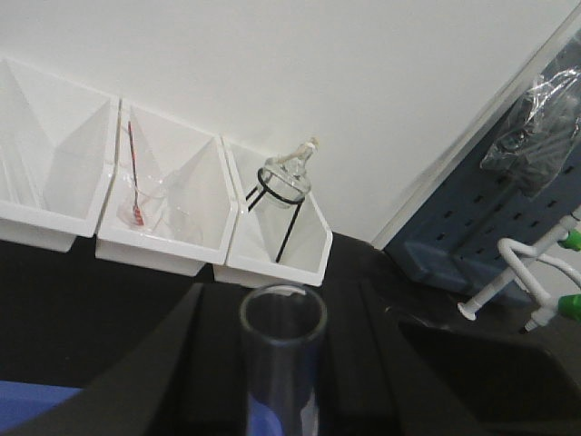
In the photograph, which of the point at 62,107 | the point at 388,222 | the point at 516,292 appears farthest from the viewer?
the point at 516,292

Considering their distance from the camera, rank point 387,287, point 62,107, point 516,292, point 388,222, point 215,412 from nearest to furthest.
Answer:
point 215,412 < point 62,107 < point 387,287 < point 388,222 < point 516,292

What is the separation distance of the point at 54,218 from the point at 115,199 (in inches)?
2.50

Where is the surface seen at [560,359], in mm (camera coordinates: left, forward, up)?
(-643, 1033, -364)

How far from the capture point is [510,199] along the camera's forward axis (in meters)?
0.951

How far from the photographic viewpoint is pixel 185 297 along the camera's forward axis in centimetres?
10.4

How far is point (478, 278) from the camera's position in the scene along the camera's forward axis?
100.8 cm

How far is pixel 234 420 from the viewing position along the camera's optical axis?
0.232 feet

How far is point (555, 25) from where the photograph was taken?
740mm

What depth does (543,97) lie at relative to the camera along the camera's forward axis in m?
0.765

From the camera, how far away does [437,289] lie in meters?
0.969

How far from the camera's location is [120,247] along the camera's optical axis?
530mm

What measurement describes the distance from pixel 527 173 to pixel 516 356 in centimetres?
43.0

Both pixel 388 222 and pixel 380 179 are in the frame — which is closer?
pixel 380 179

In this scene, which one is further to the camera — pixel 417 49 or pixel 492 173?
pixel 492 173

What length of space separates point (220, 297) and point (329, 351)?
0.029m

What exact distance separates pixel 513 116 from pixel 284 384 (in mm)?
813

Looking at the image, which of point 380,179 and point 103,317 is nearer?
point 103,317

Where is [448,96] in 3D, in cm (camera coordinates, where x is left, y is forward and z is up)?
(-29.3, 78.0, 17.9)

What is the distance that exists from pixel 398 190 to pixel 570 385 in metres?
0.582

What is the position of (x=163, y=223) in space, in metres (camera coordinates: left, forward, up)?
(0.168, 0.651, -0.035)

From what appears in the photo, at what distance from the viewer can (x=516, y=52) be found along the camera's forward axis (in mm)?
756

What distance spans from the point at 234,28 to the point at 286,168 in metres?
0.205
